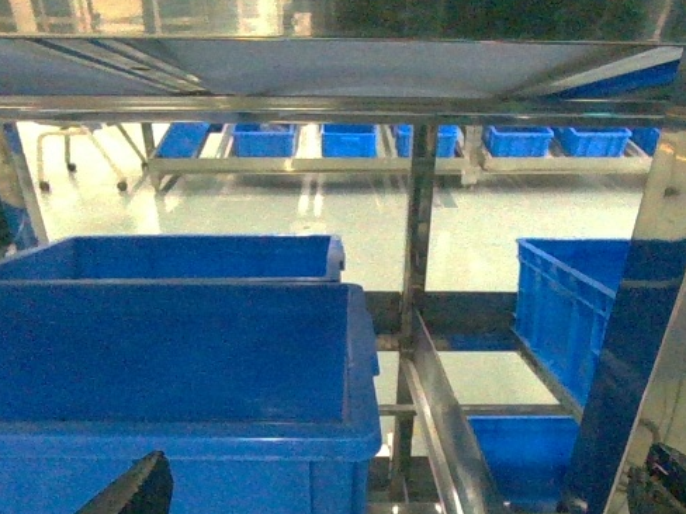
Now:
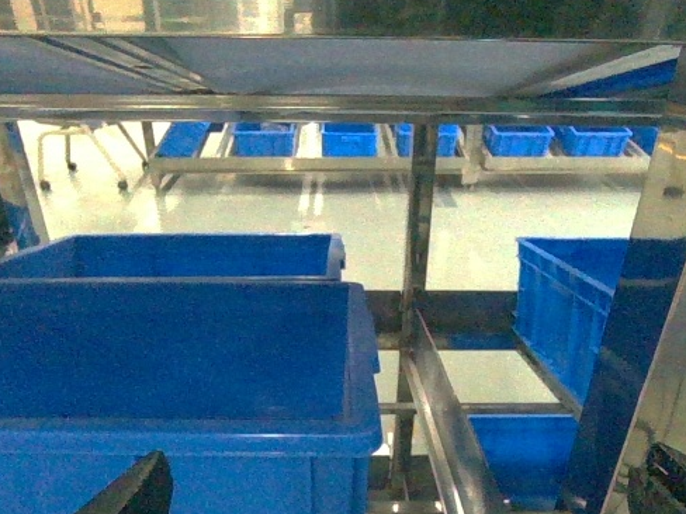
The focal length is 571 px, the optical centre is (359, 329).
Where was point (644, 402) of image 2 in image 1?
[646, 404]
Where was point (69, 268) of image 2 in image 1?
[68, 270]
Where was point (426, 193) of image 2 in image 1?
[426, 193]
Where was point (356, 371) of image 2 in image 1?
[355, 373]
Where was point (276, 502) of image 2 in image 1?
[275, 505]
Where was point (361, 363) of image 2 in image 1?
[361, 364]
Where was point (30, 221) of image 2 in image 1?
[29, 222]
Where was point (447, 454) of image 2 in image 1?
[447, 456]
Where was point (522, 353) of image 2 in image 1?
[522, 354]
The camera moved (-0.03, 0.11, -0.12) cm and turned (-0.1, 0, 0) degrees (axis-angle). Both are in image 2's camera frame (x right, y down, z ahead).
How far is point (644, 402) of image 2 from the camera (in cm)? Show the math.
In image 1: (646, 404)
Lens distortion: small
Without the rotation = (646, 404) rotated by (0.1, 0, 0) degrees = (646, 403)
Parallax in x = 646 − 644 = 2 px, too small to triangulate
Estimated depth ≈ 21.9 cm
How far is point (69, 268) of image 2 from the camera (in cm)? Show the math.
In image 1: (68, 270)
Lens distortion: small
Without the rotation = (68, 270) rotated by (0.1, 0, 0) degrees = (68, 269)
Parallax in x = 68 − 69 = -1 px, too small to triangulate
Estimated depth ≈ 89.4 cm
